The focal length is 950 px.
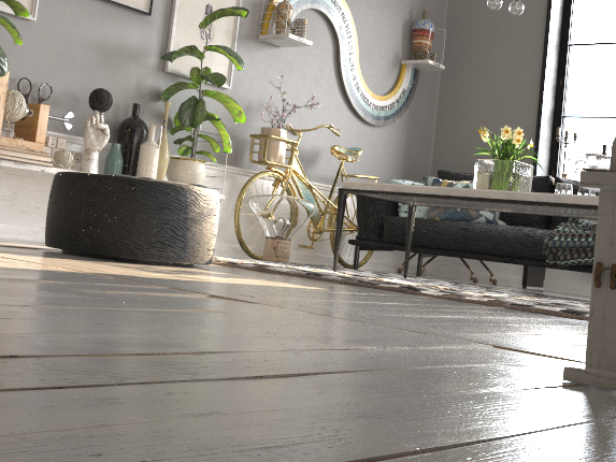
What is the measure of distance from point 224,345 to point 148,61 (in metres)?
4.45

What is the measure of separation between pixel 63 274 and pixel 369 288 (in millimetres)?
1740

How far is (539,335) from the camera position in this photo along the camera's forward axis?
2.44m

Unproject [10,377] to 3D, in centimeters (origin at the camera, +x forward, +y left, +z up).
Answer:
(93, 29, -14)

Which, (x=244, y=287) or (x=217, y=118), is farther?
(x=217, y=118)

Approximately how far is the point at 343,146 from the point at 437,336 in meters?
5.26

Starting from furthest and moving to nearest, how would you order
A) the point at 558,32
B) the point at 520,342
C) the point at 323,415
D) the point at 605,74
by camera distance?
the point at 605,74
the point at 558,32
the point at 520,342
the point at 323,415

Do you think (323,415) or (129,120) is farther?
(129,120)

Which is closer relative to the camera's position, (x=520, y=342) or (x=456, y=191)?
(x=520, y=342)

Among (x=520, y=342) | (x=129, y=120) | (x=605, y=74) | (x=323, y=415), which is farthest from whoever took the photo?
(x=605, y=74)

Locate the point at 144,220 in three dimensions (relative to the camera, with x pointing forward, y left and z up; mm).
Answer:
(3731, 645, 40)

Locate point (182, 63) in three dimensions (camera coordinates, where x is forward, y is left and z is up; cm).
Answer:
(579, 78, 103)

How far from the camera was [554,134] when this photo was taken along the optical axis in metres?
7.74

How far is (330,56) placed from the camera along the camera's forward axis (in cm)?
699

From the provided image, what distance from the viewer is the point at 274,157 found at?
6.21 metres

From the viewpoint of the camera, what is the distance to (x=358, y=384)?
1.19 meters

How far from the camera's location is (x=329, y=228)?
680 cm

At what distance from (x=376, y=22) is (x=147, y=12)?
2430 mm

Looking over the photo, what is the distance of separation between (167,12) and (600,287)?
15.2 feet

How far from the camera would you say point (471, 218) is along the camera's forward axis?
635 centimetres

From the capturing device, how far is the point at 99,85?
5.33 meters

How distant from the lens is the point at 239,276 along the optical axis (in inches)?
145

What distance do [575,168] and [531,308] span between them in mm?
37814
